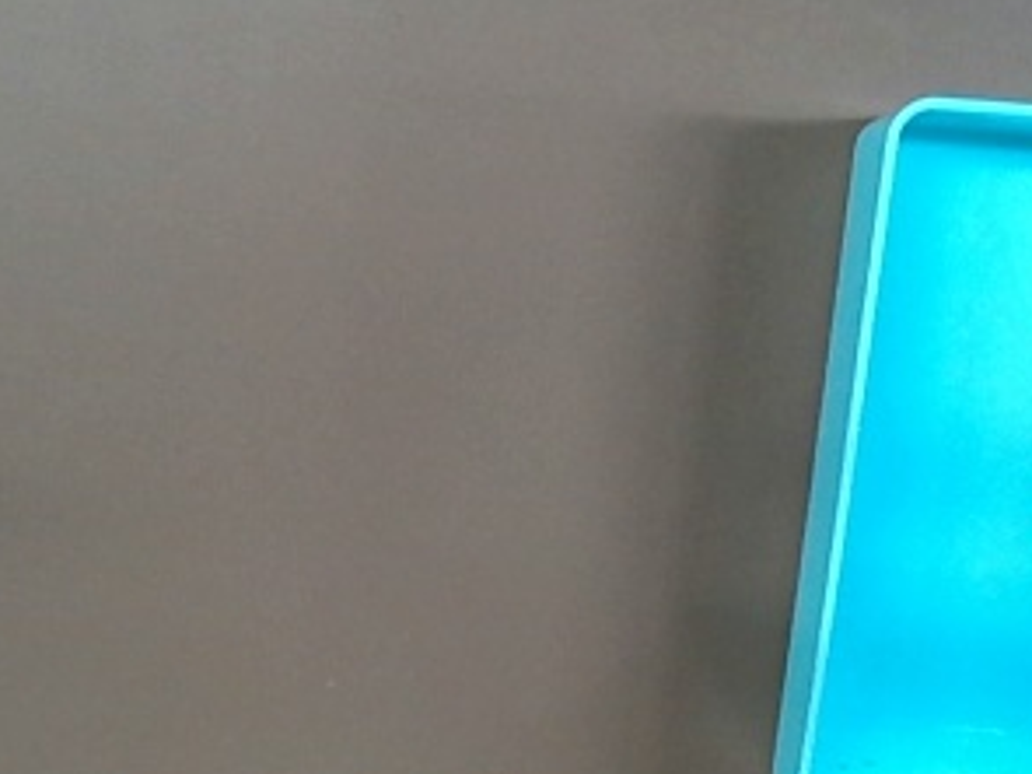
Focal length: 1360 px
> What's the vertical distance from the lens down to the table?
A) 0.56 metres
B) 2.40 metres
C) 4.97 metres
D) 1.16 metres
A
